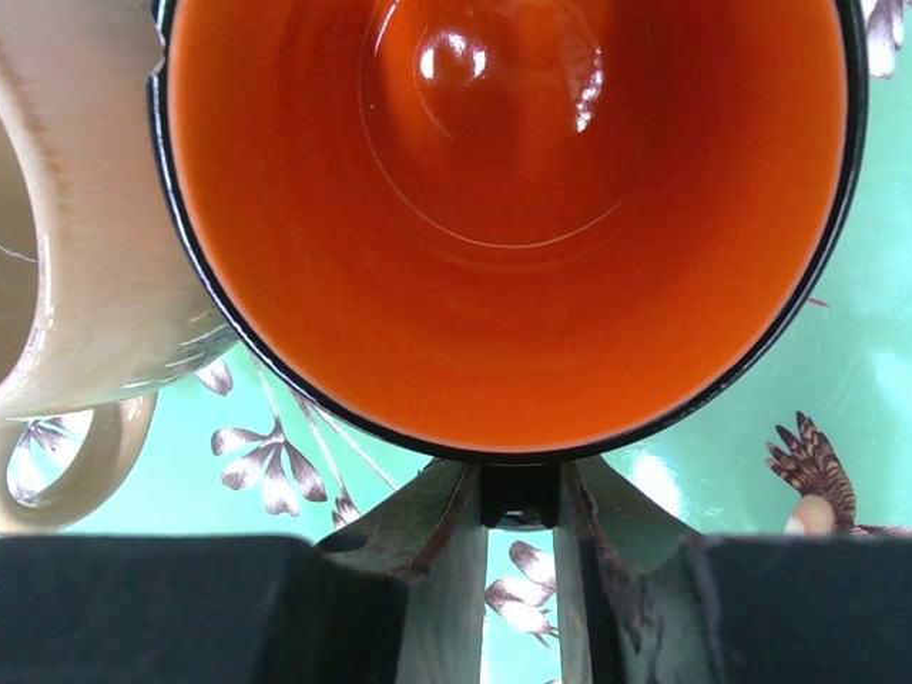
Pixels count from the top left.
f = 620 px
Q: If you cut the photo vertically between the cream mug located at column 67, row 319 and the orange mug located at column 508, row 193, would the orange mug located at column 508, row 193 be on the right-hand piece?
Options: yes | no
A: yes
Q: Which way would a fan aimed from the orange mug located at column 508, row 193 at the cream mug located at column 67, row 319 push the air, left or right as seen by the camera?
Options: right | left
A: left
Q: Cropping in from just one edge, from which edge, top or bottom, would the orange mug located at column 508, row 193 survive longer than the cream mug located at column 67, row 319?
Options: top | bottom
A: bottom
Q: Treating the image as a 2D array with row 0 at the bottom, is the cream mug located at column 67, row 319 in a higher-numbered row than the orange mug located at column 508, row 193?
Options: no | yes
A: no
